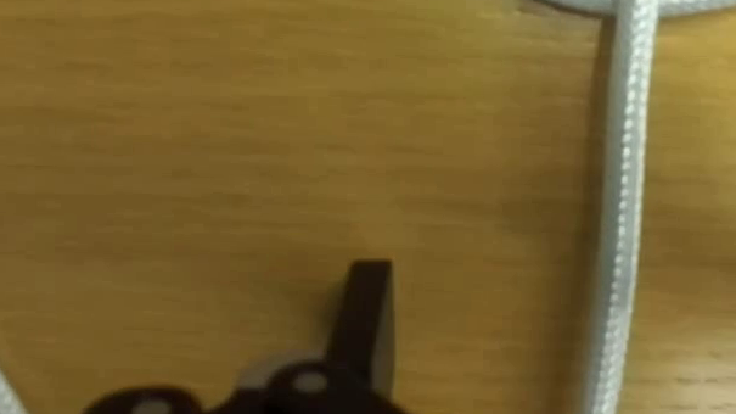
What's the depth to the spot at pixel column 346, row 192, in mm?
I'd estimate 164 mm.
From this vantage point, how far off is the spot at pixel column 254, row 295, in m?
I'd estimate 0.170 m.
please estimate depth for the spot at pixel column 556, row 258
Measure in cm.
16.2 cm from the camera.
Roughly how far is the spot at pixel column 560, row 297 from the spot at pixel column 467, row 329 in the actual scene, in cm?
Looks like 1.8 cm.
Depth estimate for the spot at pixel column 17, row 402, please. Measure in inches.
It's 7.0 in away.
